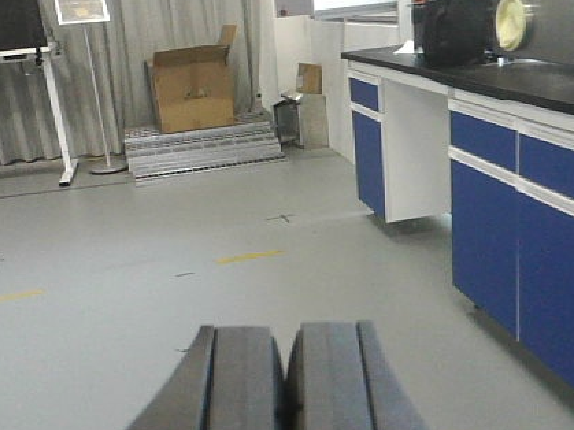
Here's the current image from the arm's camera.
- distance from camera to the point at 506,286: 72.0in.
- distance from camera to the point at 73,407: 72.3in.
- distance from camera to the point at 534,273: 65.7in.
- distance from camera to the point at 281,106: 179.2in.
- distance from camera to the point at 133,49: 187.7in.
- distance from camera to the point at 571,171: 57.1in.
